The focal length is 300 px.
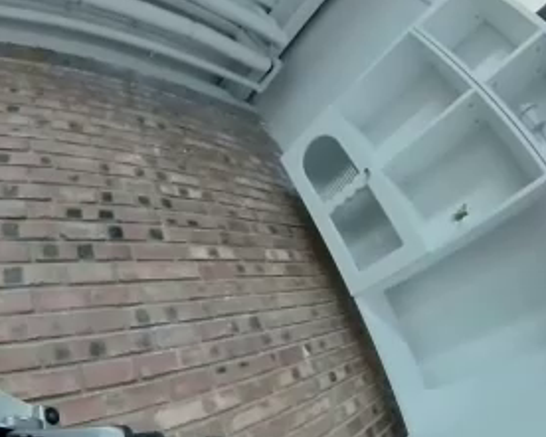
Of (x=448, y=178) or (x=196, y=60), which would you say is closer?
(x=448, y=178)

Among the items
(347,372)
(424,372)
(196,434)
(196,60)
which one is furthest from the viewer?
(196,60)

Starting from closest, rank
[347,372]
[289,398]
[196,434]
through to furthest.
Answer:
1. [196,434]
2. [289,398]
3. [347,372]

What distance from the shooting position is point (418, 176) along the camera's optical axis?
3.858 feet

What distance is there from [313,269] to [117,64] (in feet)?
4.270

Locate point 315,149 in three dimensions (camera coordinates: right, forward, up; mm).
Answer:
(169, 1224, 273)

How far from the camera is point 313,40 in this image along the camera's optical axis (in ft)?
5.627

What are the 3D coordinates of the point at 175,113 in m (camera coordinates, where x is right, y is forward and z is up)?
(-0.410, 1.282, 0.476)

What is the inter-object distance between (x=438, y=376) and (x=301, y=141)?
1.080m

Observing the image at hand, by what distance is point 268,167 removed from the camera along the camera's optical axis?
4.972ft

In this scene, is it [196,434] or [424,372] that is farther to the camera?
[424,372]

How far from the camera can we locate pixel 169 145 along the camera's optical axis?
1098 mm

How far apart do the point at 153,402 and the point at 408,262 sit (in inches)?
32.48

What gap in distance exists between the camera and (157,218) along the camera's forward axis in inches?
32.48

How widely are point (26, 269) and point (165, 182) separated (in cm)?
53.6

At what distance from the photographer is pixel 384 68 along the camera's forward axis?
1.111m

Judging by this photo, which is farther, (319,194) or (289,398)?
(319,194)

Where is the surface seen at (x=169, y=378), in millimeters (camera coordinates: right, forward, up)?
(-216, 551, -342)

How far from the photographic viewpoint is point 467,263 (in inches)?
42.23

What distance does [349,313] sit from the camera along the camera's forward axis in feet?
3.959

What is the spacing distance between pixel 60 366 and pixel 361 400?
0.970m

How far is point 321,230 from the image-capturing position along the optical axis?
3.790 feet

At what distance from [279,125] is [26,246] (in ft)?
5.120
